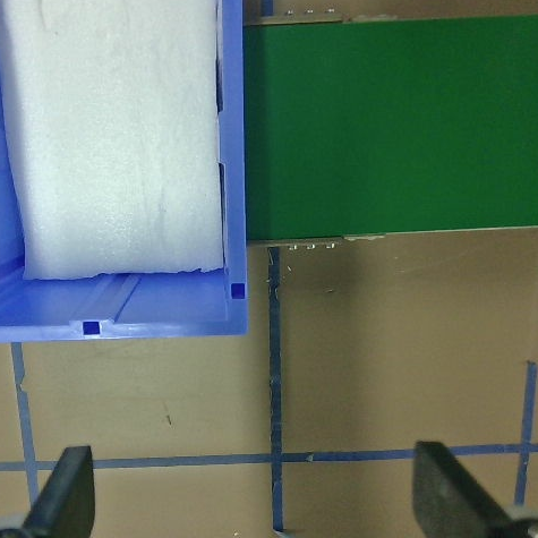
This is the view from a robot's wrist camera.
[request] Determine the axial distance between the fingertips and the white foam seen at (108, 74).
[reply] 26.5 centimetres.
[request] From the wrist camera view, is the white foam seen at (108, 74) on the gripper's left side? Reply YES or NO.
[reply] YES.
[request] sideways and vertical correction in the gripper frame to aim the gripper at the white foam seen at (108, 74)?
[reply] Left: 9.1 centimetres, then up: 17.8 centimetres.
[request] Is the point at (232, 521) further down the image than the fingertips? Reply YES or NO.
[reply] YES.
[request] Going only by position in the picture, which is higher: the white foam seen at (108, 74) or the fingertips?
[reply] The white foam seen at (108, 74).
